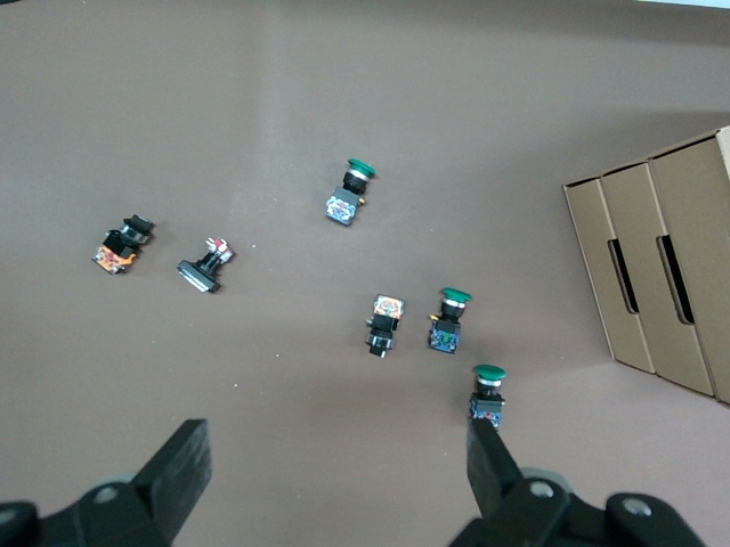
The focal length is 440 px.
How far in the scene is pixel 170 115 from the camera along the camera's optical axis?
55.9cm

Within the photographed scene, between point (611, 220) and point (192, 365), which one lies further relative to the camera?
point (192, 365)

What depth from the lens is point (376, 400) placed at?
0.58m

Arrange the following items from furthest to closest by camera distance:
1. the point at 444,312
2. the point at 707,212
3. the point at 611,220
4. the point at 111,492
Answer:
the point at 444,312 > the point at 611,220 > the point at 707,212 > the point at 111,492

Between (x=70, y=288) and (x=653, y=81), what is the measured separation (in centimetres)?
79.8

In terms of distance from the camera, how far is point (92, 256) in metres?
0.57

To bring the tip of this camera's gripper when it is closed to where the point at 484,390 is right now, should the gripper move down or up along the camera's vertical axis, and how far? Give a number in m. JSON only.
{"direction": "down", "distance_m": 0.086}

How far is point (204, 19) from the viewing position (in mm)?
555

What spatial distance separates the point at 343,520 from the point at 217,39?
0.65 metres

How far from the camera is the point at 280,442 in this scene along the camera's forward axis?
578 millimetres

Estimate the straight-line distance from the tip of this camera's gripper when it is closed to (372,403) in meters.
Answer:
0.43

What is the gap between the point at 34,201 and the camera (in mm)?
562

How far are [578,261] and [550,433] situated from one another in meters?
0.23

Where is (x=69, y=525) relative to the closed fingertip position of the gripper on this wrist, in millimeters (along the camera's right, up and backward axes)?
(-56, 3, 65)

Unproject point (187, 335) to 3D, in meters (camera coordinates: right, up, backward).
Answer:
(-0.234, -0.078, -0.571)

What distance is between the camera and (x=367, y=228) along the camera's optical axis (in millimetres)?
567

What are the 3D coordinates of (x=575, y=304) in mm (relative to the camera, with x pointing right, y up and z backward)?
(270, -38, -572)

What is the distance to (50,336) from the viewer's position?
57.0 centimetres

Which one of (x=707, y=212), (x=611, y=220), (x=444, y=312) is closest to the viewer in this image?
(x=707, y=212)

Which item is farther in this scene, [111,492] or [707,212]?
[707,212]

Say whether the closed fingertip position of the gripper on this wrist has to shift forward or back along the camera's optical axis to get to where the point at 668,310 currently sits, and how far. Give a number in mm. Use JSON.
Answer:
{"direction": "forward", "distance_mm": 269}

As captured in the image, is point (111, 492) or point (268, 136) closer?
point (111, 492)

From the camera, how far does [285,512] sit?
0.58 metres

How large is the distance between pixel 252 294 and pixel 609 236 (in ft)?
1.42

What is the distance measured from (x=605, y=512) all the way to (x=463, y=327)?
1.554 feet

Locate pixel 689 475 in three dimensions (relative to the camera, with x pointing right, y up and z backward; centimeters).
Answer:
(42.8, -26.7, -58.2)

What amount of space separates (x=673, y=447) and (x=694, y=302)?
297 millimetres
